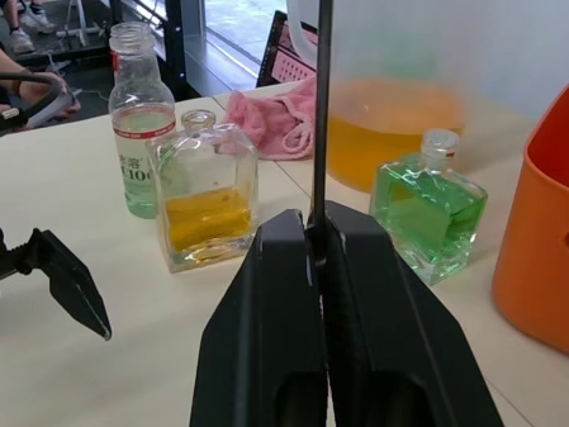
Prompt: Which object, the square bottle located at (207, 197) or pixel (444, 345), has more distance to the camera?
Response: the square bottle located at (207, 197)

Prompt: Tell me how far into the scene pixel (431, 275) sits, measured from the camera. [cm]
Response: about 46.5 cm

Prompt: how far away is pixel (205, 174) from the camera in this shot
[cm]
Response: about 42.9 cm

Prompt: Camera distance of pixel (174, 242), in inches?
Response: about 17.6 in

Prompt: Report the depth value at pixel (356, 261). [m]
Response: about 0.074 m

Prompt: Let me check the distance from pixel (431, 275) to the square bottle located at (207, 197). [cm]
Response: about 21.6 cm

